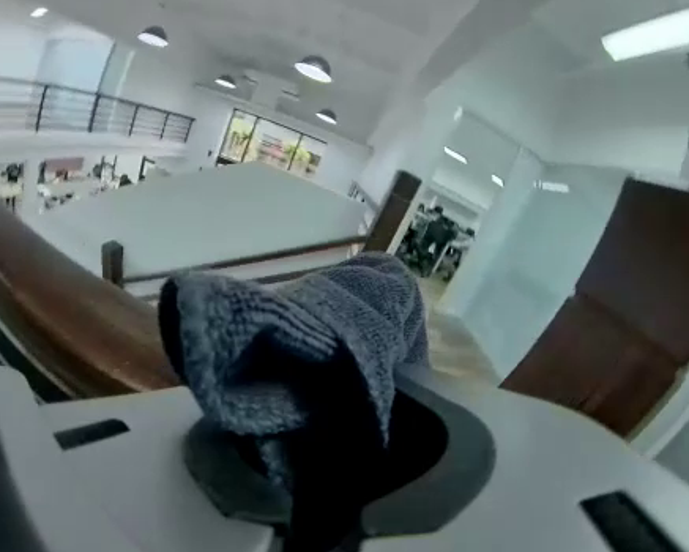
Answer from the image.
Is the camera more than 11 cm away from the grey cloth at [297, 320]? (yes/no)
No

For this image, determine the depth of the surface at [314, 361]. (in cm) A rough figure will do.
7 cm

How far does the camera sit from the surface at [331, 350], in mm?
71 mm

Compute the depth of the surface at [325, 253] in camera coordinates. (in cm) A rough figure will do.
157 cm

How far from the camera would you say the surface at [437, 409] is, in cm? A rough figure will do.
7 cm

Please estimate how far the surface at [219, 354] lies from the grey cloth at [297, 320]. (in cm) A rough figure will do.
2 cm

